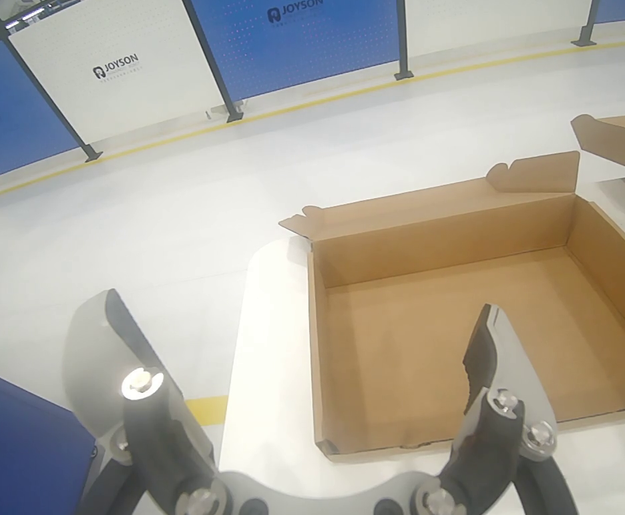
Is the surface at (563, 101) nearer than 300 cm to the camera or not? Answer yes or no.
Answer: Yes.
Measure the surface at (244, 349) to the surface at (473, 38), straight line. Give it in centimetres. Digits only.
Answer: 316
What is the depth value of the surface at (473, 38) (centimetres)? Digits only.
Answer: 256
